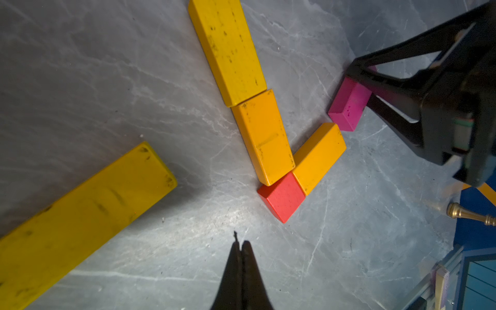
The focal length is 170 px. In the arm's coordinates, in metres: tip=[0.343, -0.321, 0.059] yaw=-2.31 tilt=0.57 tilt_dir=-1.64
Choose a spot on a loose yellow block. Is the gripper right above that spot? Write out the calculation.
Loose yellow block: at (80, 215)
Where the gripper would land: (218, 216)
Offset right in the picture ≈ -0.073 m
Offset up in the picture ≈ 0.024 m
Picture right, in the arm's axes = (cos(yaw), sin(yaw)) = (cos(-2.31), sin(-2.31)) = (-0.674, -0.739)
Picture up, in the arm's axes = (-sin(yaw), cos(yaw)) = (0.739, -0.674)
Move = offset right × picture right + offset up × picture up = -0.073 × (-0.674, -0.739) + 0.024 × (0.739, -0.674) = (0.067, 0.038) m
New position = tip + move = (0.343, -0.321) + (0.067, 0.038) = (0.410, -0.283) m
Distance to move = √(0.067² + 0.038²) = 0.077 m
Lined up (within 0.02 m)? 0.077 ≥ 0.02, so no
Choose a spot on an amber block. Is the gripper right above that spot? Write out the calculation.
Amber block: at (264, 137)
Where the gripper would land: (218, 216)
Offset right in the picture ≈ 0.031 m
Offset up in the picture ≈ 0.057 m
Picture right, in the arm's axes = (cos(yaw), sin(yaw)) = (cos(-2.31), sin(-2.31)) = (-0.674, -0.739)
Picture up, in the arm's axes = (-sin(yaw), cos(yaw)) = (0.739, -0.674)
Move = offset right × picture right + offset up × picture up = 0.031 × (-0.674, -0.739) + 0.057 × (0.739, -0.674) = (0.021, -0.061) m
New position = tip + move = (0.343, -0.321) + (0.021, -0.061) = (0.364, -0.382) m
Distance to move = √(0.021² + (-0.061)²) = 0.065 m
Lined up (within 0.02 m)? 0.065 ≥ 0.02, so no
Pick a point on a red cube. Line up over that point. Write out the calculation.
Red cube: at (281, 196)
Where the gripper would land: (218, 216)
Offset right in the picture ≈ 0.048 m
Offset up in the picture ≈ 0.011 m
Picture right, in the arm's axes = (cos(yaw), sin(yaw)) = (cos(-2.31), sin(-2.31)) = (-0.674, -0.739)
Picture up, in the arm's axes = (-sin(yaw), cos(yaw)) = (0.739, -0.674)
Move = offset right × picture right + offset up × picture up = 0.048 × (-0.674, -0.739) + 0.011 × (0.739, -0.674) = (-0.024, -0.043) m
New position = tip + move = (0.343, -0.321) + (-0.024, -0.043) = (0.319, -0.364) m
Distance to move = √((-0.024)² + (-0.043)²) = 0.049 m
Lined up before moving (within 0.02 m)? 0.049 ≥ 0.02, so no
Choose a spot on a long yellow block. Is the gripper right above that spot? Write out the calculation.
Long yellow block: at (227, 48)
Where the gripper would land: (218, 216)
Offset right in the picture ≈ 0.004 m
Offset up in the picture ≈ 0.107 m
Picture right, in the arm's axes = (cos(yaw), sin(yaw)) = (cos(-2.31), sin(-2.31)) = (-0.674, -0.739)
Picture up, in the arm's axes = (-sin(yaw), cos(yaw)) = (0.739, -0.674)
Move = offset right × picture right + offset up × picture up = 0.004 × (-0.674, -0.739) + 0.107 × (0.739, -0.674) = (0.076, -0.075) m
New position = tip + move = (0.343, -0.321) + (0.076, -0.075) = (0.419, -0.396) m
Distance to move = √(0.076² + (-0.075)²) = 0.107 m
Lined up (within 0.02 m)? 0.107 ≥ 0.02, so no
